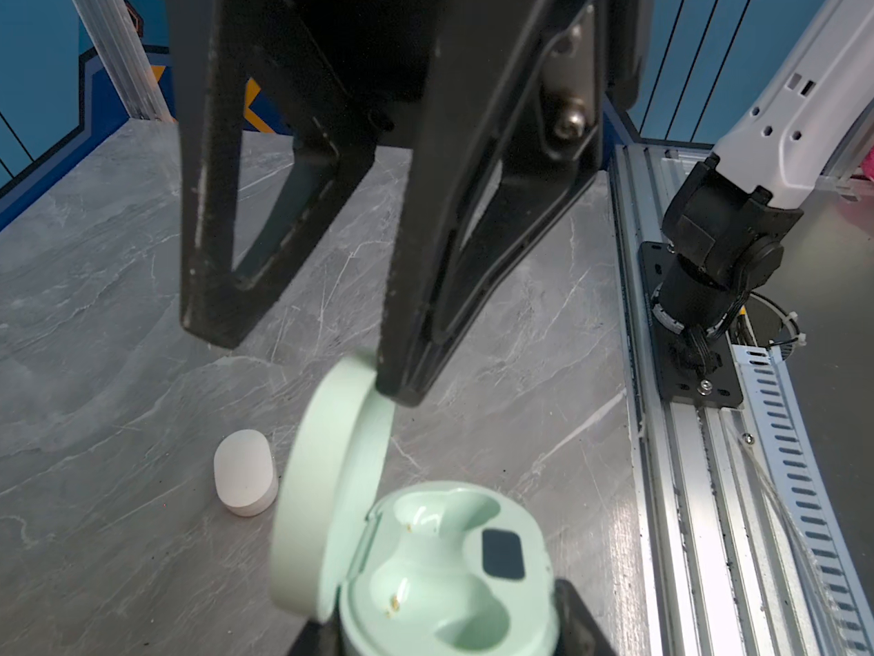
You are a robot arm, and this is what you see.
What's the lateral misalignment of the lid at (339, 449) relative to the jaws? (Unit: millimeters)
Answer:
17 left
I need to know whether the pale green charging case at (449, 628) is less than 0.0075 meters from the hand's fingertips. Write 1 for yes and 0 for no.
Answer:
0
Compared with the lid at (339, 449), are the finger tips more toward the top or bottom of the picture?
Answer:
bottom
